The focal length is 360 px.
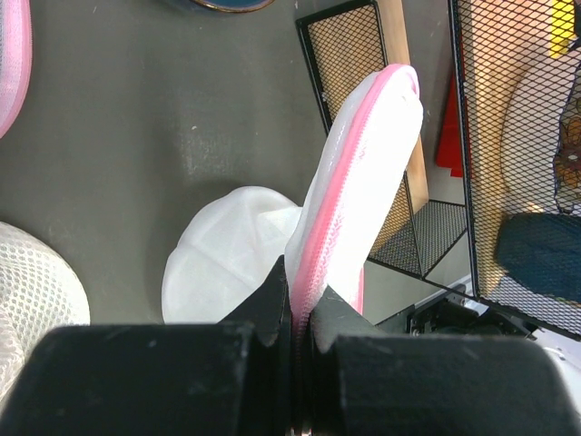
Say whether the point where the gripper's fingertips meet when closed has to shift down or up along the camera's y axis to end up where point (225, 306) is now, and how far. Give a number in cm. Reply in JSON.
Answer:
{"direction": "down", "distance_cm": 5.8}

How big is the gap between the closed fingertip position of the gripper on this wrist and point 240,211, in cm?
18.9

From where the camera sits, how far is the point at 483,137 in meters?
0.282

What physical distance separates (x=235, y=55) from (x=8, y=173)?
0.192 m

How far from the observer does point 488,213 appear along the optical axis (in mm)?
320

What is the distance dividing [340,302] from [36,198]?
23.4cm

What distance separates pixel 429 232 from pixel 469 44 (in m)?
0.277

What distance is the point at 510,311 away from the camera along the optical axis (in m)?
0.344

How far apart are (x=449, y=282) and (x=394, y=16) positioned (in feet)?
1.570

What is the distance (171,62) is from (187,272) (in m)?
0.172

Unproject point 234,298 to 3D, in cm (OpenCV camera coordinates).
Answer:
(-5.3, 6.9, 30.9)

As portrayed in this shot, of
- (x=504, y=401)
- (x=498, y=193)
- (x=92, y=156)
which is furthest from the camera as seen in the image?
(x=498, y=193)

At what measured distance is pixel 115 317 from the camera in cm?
28.3

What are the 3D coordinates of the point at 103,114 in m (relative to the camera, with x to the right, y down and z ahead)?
(-0.137, -0.074, 0.250)

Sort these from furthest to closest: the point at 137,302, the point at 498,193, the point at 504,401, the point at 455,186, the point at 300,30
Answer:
the point at 455,186
the point at 300,30
the point at 498,193
the point at 137,302
the point at 504,401

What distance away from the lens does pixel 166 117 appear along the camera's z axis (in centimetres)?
27.9

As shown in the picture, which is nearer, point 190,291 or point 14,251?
point 14,251

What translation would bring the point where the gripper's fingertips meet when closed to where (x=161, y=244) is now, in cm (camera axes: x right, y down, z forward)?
(-11.3, 0.3, 14.7)

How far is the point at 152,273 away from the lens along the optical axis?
297 millimetres

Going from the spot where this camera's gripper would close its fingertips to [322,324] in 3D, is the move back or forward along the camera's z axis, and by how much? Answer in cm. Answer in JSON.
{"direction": "back", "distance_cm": 7.0}

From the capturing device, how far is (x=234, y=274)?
0.315 m

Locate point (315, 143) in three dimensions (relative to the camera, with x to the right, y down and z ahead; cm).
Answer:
(2.2, -8.2, 38.9)

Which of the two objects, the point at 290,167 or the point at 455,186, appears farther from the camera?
the point at 455,186

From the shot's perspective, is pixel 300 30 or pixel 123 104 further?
pixel 300 30

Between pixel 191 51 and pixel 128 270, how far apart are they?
0.182 meters

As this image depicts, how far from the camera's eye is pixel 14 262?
0.222 meters

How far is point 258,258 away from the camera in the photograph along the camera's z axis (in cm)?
32.3
